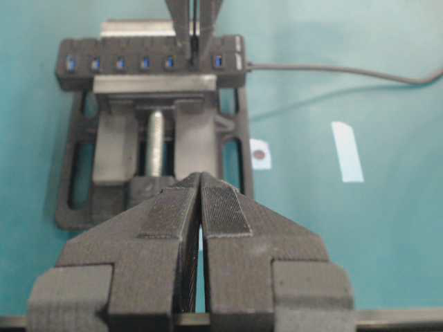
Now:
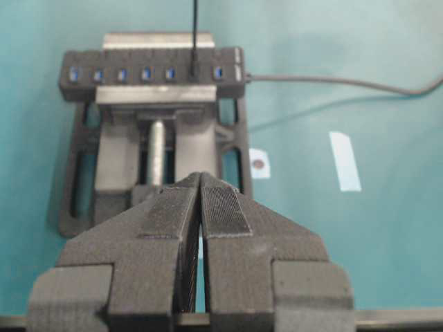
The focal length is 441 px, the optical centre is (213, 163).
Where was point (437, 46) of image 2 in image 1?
[441, 34]
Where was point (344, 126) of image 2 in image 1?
[346, 116]
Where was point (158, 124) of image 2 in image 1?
[157, 114]
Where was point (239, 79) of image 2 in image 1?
[239, 68]
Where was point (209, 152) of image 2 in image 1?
[209, 142]
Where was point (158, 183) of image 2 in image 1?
[157, 174]
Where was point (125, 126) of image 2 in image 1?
[124, 116]
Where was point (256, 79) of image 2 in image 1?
[257, 68]
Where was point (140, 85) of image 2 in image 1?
[139, 74]
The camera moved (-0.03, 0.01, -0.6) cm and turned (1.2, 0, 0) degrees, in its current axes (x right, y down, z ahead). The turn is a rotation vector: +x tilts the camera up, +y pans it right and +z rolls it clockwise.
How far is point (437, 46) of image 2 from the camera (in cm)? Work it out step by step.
Same point in image 1: (441, 34)
Lens distortion: small
With the camera's turn undone = (441, 34) rotated by (-1.2, 0, 0) degrees = (440, 44)
Parallax in x = 440 - 437 = 3 px, too small to triangulate
Estimated depth ≈ 47.4 cm
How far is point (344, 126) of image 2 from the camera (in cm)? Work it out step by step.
Same point in image 1: (346, 116)
Lens distortion: small
With the camera's turn undone = (346, 116) rotated by (-1.2, 0, 0) degrees = (346, 125)
Parallax in x = 346 - 344 = 2 px, too small to triangulate
Estimated depth ≈ 41.7 cm
